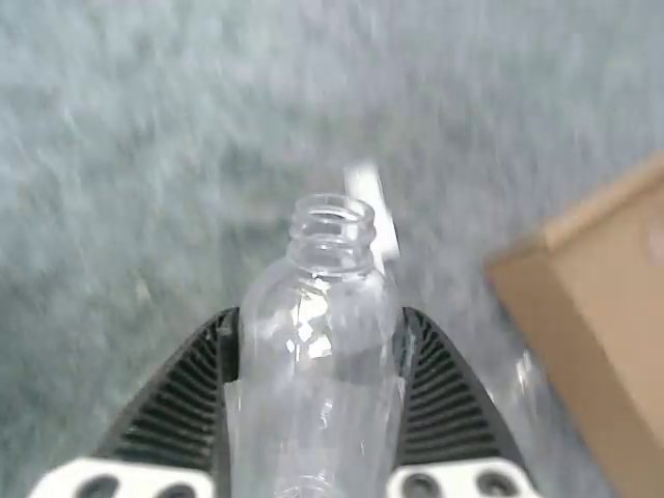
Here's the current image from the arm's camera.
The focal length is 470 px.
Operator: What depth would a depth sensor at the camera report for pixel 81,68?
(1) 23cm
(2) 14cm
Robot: 1
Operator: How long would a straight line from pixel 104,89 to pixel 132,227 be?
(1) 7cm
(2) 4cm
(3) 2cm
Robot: 1
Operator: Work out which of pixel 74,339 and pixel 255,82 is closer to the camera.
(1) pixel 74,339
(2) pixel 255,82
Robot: 1
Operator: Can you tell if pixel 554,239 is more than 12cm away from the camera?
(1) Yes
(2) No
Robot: 1
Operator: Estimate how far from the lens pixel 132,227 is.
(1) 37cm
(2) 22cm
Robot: 2
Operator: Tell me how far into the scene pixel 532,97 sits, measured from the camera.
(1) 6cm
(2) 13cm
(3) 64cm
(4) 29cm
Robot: 4
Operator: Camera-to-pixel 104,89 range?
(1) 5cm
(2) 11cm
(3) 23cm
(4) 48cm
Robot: 3
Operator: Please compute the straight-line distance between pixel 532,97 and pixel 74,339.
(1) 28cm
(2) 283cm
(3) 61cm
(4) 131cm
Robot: 1
